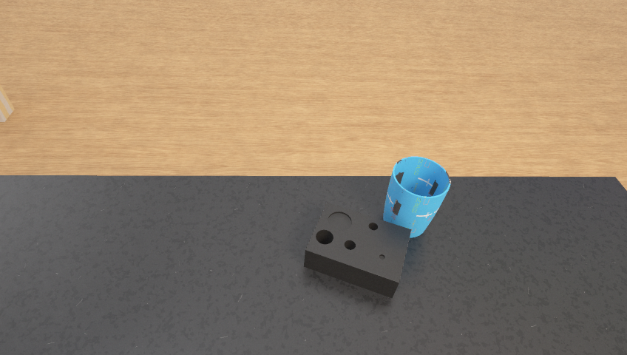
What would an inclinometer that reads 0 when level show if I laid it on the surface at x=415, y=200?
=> 89°
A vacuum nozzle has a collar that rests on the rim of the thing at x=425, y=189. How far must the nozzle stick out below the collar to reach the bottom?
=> 10.5 cm
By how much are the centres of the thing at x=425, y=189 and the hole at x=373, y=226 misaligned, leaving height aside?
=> 8.9 cm
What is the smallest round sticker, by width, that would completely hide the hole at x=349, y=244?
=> 1.8 cm
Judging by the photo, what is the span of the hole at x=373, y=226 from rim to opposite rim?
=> 1.5 cm
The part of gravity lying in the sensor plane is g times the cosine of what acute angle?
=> 46°
